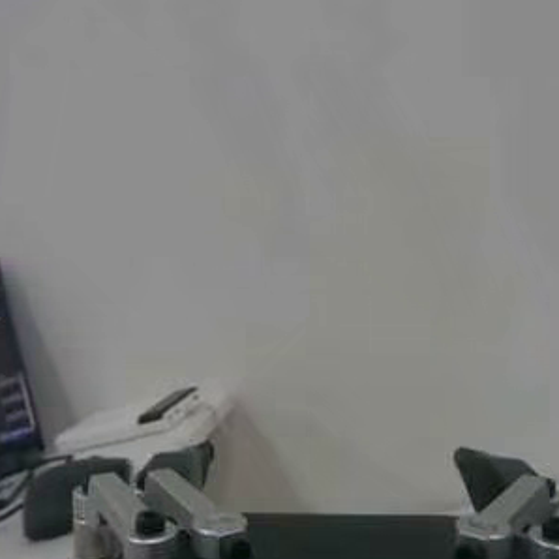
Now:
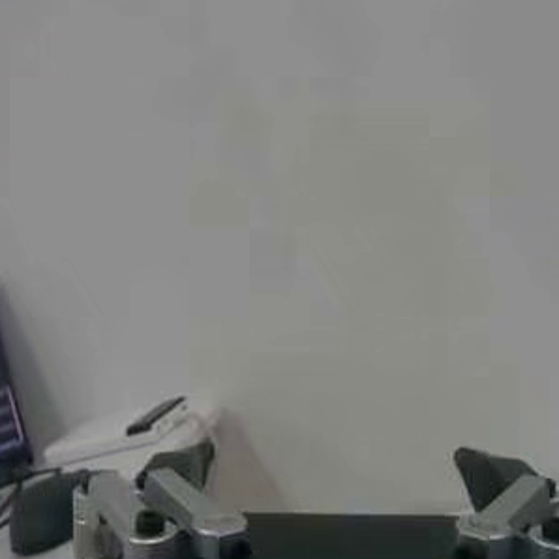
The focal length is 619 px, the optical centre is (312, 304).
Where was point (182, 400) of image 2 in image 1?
[194, 390]
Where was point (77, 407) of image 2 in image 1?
[88, 397]
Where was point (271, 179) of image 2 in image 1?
[285, 169]
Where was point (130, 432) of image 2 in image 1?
[141, 421]
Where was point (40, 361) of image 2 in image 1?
[52, 349]
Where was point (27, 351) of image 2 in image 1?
[39, 339]
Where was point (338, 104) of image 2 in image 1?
[354, 94]
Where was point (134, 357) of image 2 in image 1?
[145, 346]
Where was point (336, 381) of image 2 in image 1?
[348, 373]
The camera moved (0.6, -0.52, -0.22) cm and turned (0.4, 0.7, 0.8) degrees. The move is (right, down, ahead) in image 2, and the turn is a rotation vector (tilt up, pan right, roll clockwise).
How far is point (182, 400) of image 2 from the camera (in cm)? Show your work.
Match in image 1: (194, 390)
Lens distortion: small
Corrected for the turn = (194, 390) rotated by (-0.4, -0.7, -0.8) degrees = (187, 396)
Shift in x = 187 − 182 = 5 px, too small to triangulate
Depth ≈ 72.2 cm
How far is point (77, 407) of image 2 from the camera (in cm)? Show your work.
Match in image 1: (88, 397)
Lens distortion: small
Corrected for the turn = (88, 397) rotated by (-0.4, -0.7, -0.8) degrees = (81, 405)
Shift in x = 81 − 77 = 4 px, too small to triangulate
Depth ≈ 79.8 cm
